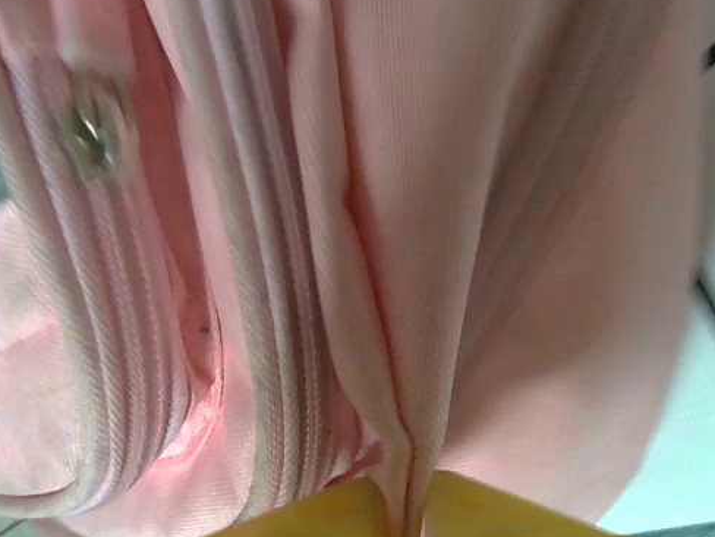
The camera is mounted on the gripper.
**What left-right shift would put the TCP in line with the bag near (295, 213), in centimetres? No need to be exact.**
left: 2 centimetres

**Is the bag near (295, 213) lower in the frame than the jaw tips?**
no

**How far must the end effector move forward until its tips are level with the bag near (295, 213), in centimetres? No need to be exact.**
2 centimetres

